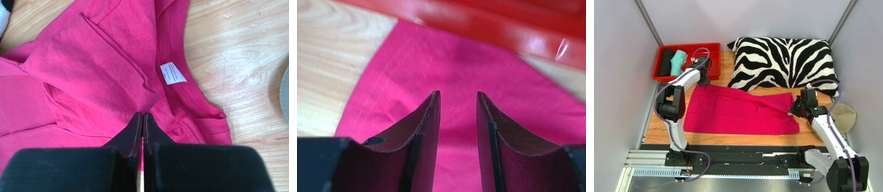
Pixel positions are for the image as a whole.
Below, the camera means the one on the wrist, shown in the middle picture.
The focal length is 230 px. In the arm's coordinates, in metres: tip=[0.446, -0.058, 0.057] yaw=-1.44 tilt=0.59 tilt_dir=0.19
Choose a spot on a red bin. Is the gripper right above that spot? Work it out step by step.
Red bin: pixel (527, 40)
Where the gripper would land: (460, 76)
Offset right in the picture ~ 0.032 m
Offset up in the picture ~ 0.044 m
Picture right, in the arm's axes = (cos(yaw), sin(yaw)) = (cos(-1.44), sin(-1.44)) = (0.130, -0.991)
Picture up, in the arm's axes = (-sin(yaw), cos(yaw)) = (0.991, 0.130)
Move = offset right * picture right + offset up * picture up = 0.032 * (0.130, -0.991) + 0.044 * (0.991, 0.130) = (0.048, -0.026) m
Goal = tip + move = (0.446, -0.058) + (0.048, -0.026) = (0.494, -0.084) m
Length of the move = sqrt(0.048**2 + (-0.026)**2) = 0.055 m
Lined up (within 0.02 m)? 0.055 >= 0.02, so no
